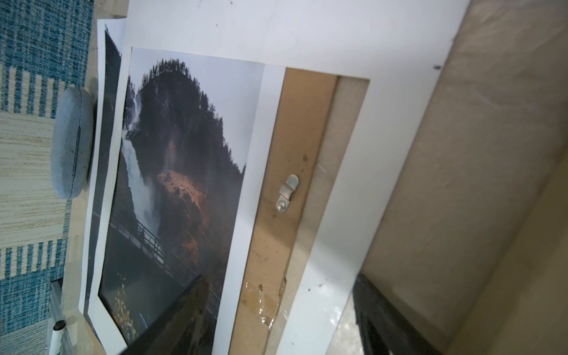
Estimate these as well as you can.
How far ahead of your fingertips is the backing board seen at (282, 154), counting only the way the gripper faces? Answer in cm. Approx. 4.8 centimetres.
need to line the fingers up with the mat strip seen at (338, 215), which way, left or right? right
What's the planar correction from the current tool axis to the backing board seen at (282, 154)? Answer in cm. Right by 0.3 centimetres / up by 4.5 centimetres.
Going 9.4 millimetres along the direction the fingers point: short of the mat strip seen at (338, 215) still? yes
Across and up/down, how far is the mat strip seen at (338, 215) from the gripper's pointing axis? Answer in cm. Right by 3.0 centimetres / up by 2.5 centimetres.
